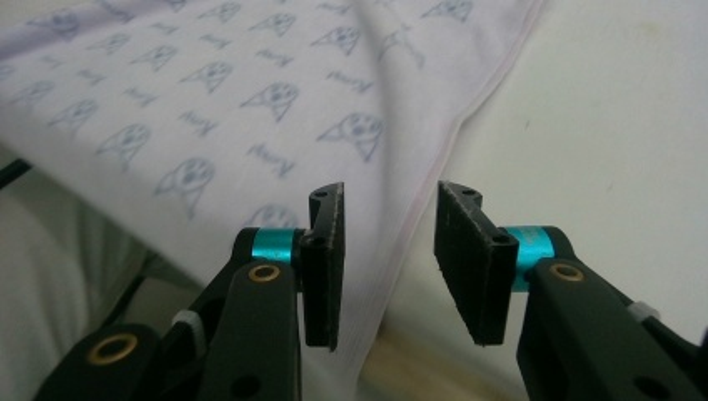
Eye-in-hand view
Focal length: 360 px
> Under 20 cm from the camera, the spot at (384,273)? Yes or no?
Yes.
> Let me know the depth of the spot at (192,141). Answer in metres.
I'd say 0.179 m.
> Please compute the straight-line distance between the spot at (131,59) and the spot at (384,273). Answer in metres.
Best guess: 0.226 m.
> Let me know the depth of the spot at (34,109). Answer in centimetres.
Estimated at 21.5 cm.
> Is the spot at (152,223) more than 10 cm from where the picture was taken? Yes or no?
Yes.
